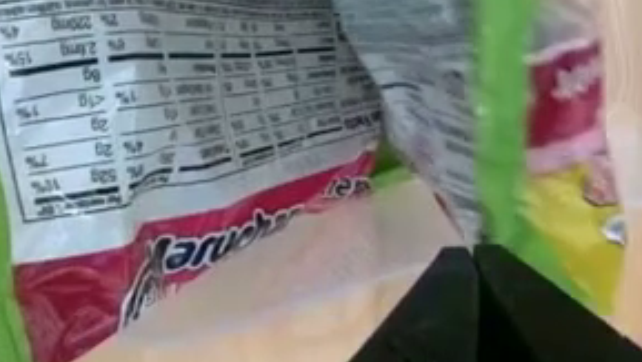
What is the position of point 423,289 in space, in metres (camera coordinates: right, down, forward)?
(0.013, 0.013, 0.087)

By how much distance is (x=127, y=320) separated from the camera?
13.1 centimetres

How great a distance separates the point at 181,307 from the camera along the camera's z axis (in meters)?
0.227

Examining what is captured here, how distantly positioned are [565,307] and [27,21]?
92mm

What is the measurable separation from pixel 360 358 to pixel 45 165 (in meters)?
0.074

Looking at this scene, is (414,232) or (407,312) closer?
(407,312)

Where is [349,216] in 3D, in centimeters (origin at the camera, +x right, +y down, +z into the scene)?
(1.0, 1.1, 23.2)

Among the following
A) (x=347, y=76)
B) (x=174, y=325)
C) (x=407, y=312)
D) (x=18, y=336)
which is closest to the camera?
(x=407, y=312)

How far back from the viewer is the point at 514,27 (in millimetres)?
113

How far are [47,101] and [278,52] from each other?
0.206 ft

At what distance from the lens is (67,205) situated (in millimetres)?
124

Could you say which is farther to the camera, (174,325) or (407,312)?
(174,325)

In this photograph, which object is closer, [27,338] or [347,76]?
[27,338]

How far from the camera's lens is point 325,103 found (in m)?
0.185

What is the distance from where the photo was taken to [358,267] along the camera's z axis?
0.769ft

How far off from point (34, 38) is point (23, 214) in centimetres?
2.8

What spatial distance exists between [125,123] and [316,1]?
2.97 inches

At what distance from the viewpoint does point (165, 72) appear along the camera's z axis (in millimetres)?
135

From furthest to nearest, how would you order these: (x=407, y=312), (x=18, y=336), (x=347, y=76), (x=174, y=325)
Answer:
(x=174, y=325), (x=347, y=76), (x=18, y=336), (x=407, y=312)

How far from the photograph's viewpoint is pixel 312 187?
0.181 metres

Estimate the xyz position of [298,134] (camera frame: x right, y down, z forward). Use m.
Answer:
(-0.005, -0.011, 0.175)

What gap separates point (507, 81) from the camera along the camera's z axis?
0.376ft

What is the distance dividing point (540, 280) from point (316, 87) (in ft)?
0.343
